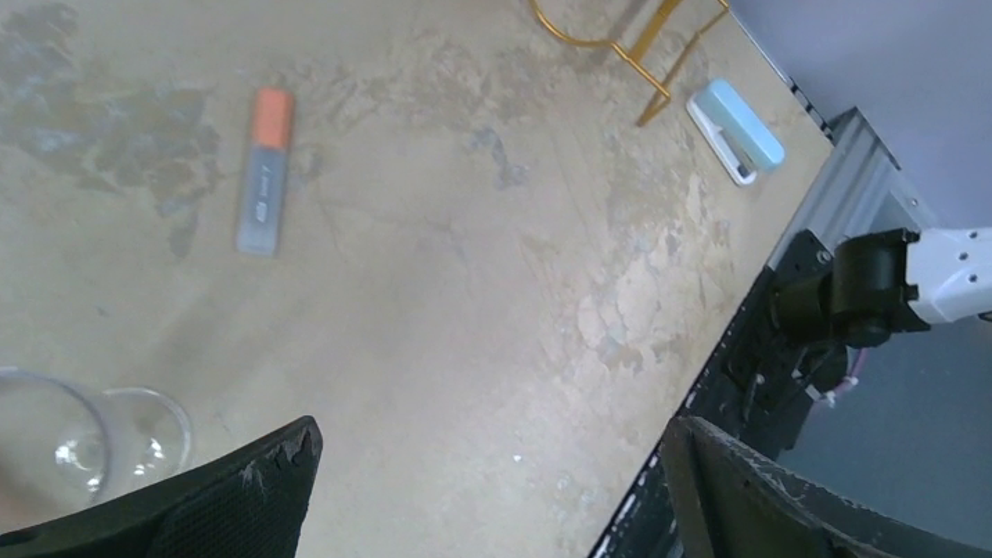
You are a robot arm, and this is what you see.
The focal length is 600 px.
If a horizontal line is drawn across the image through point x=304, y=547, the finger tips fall above it.
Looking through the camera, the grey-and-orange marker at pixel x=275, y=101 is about 40 centimetres away.
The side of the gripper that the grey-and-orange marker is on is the left.
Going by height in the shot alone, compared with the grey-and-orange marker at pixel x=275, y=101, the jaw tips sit lower.
